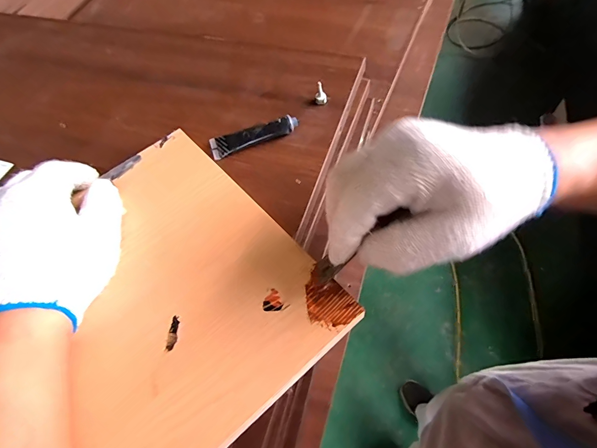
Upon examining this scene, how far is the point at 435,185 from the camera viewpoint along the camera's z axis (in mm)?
193

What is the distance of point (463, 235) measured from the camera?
19.5 cm

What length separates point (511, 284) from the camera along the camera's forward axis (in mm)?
1442

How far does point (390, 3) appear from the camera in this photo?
813 millimetres

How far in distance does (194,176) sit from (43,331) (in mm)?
170

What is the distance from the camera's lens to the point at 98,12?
2.973 ft

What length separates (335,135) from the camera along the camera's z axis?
0.37 m

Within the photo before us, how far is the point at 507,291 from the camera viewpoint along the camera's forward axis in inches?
56.10

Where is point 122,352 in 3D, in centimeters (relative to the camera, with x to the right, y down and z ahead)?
(-12.1, 8.9, 24.2)

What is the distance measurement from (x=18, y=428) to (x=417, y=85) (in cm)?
74.3

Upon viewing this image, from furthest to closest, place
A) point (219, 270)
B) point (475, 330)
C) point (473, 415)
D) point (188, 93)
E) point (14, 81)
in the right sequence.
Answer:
point (475, 330)
point (14, 81)
point (188, 93)
point (473, 415)
point (219, 270)

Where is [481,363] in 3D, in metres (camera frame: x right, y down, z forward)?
(0.764, 0.579, 1.385)

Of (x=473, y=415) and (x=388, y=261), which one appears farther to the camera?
(x=473, y=415)

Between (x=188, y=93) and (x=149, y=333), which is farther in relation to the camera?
(x=188, y=93)

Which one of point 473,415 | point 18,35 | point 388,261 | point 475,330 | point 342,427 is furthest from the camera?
point 475,330

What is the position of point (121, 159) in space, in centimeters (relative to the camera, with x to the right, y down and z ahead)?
(-18.7, -6.8, 38.2)

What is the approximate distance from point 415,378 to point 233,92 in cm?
136.3

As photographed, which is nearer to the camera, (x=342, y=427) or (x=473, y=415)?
(x=473, y=415)

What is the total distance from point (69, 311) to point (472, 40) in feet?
8.55

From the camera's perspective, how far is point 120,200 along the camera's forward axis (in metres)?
0.32

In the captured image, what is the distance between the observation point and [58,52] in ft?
1.62

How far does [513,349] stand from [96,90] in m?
1.57

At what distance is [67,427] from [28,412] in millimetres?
23
